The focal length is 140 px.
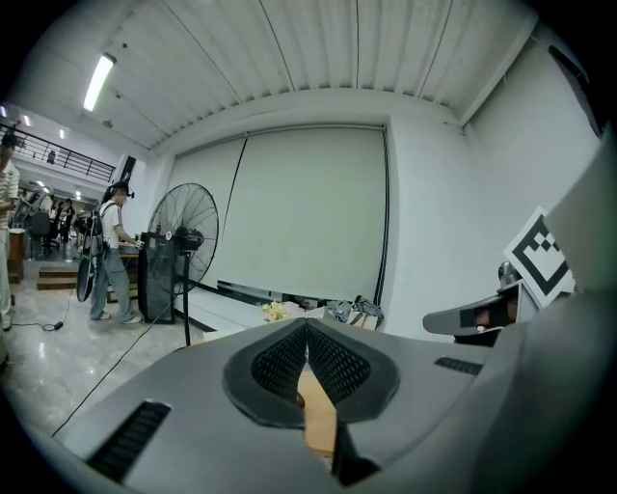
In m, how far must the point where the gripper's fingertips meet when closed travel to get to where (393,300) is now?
1.137

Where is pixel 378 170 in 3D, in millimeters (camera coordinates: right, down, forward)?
(719, -810, 1277)

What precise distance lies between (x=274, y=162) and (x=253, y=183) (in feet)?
1.117

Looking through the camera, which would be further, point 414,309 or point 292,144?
point 292,144

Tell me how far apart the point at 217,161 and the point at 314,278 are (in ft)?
6.658

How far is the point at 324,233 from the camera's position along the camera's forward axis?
1343 mm

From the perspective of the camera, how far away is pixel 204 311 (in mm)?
1333

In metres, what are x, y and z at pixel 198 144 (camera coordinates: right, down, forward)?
(-1.769, -1.722, 1.714)

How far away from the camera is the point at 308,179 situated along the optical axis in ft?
4.569

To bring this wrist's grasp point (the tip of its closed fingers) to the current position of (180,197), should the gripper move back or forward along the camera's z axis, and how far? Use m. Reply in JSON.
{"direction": "forward", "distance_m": 0.676}

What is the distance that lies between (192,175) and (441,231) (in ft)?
10.325

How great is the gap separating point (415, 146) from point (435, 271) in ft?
3.777

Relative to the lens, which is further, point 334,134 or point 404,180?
point 334,134

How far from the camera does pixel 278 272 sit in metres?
1.402

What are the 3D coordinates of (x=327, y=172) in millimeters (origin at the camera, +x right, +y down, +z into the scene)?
(203, -792, 1362)

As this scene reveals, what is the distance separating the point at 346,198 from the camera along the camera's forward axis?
1322 mm

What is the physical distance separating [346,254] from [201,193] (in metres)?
1.254

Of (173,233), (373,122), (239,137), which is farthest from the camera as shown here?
(239,137)

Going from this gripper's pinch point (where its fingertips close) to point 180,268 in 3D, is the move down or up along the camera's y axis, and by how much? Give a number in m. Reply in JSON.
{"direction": "down", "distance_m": 0.075}

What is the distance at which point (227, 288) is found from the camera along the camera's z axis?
5.388 ft

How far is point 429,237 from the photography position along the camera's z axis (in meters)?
0.960

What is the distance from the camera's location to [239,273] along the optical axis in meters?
1.476

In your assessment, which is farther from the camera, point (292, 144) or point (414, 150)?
point (292, 144)

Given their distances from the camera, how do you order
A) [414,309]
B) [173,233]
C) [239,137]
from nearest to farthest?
[173,233]
[414,309]
[239,137]

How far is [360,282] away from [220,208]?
175.6 cm

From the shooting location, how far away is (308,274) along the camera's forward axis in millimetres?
1355

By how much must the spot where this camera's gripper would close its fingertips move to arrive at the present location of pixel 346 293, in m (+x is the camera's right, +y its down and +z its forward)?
(0.358, 0.353, 1.186)
